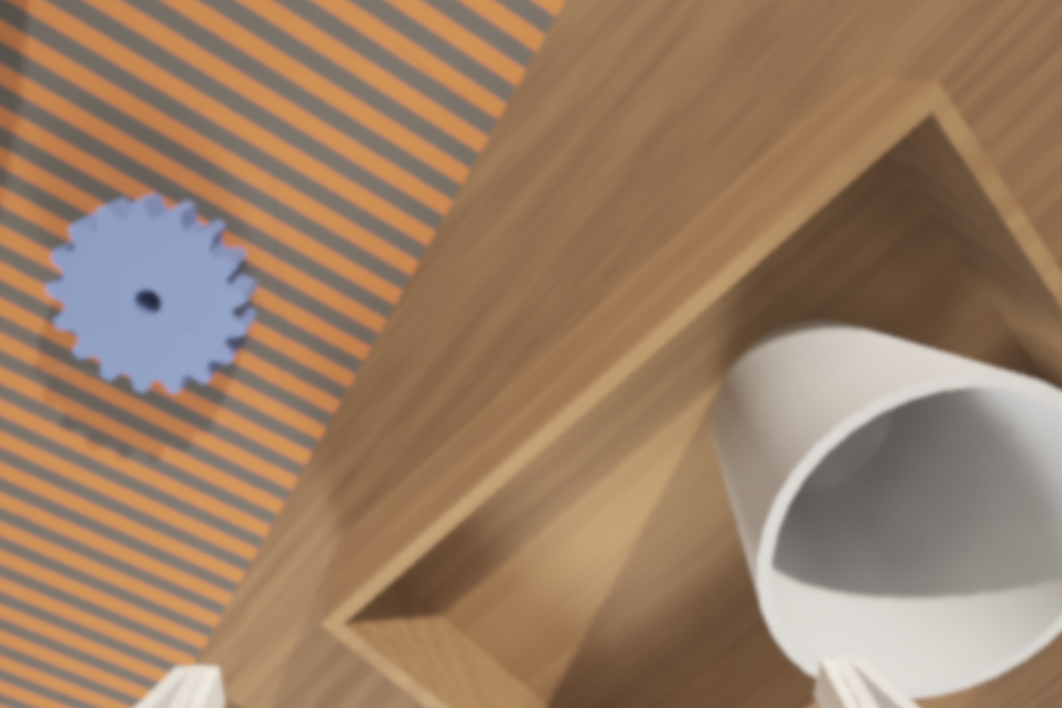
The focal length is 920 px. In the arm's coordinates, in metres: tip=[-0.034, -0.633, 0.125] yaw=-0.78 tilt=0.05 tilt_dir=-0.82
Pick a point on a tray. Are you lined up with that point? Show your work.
Tray: at (630, 515)
Where the gripper would land: (475, 302)
Error right in the image ≈ 0.047 m
Error up in the image ≈ -0.069 m
Image right, in the arm's axes = (cos(yaw), sin(yaw)) = (cos(-0.78), sin(-0.78)) = (0.711, -0.703)
Image up, in the arm's axes = (-sin(yaw), cos(yaw)) = (0.703, 0.711)
Move = error right × image right + error up × image up = 0.047 × (0.711, -0.703) + (-0.069) × (0.703, 0.711) = (-0.015, -0.082) m
Target = tip + move = (-0.034, -0.633) + (-0.015, -0.082) = (-0.049, -0.715) m
Length of the move = √((-0.015)² + (-0.082)²) = 0.083 m
Lined up (within 0.02 m)? 0.083 ≥ 0.02, so no
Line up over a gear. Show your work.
Gear: at (132, 313)
Where the gripper would land: (475, 302)
Error right in the image ≈ -0.090 m
Error up in the image ≈ 0.003 m
Image right, in the arm's axes = (cos(yaw), sin(yaw)) = (cos(-0.78), sin(-0.78)) = (0.711, -0.703)
Image up, in the arm's axes = (-sin(yaw), cos(yaw)) = (0.703, 0.711)
Move = error right × image right + error up × image up = -0.090 × (0.711, -0.703) + 0.003 × (0.703, 0.711) = (-0.062, 0.065) m
Target = tip + move = (-0.034, -0.633) + (-0.062, 0.065) = (-0.096, -0.568) m
Length of the move = √((-0.062)² + 0.065²) = 0.090 m
Lined up to begin with (within 0.02 m)? 0.090 ≥ 0.02, so no
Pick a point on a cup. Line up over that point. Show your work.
Cup: at (911, 504)
Where the gripper would land: (475, 302)
Error right in the image ≈ 0.122 m
Error up in the image ≈ -0.052 m
Image right, in the arm's axes = (cos(yaw), sin(yaw)) = (cos(-0.78), sin(-0.78)) = (0.711, -0.703)
Image up, in the arm's axes = (-sin(yaw), cos(yaw)) = (0.703, 0.711)
Move = error right × image right + error up × image up = 0.122 × (0.711, -0.703) + (-0.052) × (0.703, 0.711) = (0.050, -0.123) m
Target = tip + move = (-0.034, -0.633) + (0.050, -0.123) = (0.016, -0.756) m
Length of the move = √(0.050² + (-0.123)²) = 0.133 m
Lined up to begin with (within 0.02 m)? 0.133 ≥ 0.02, so no
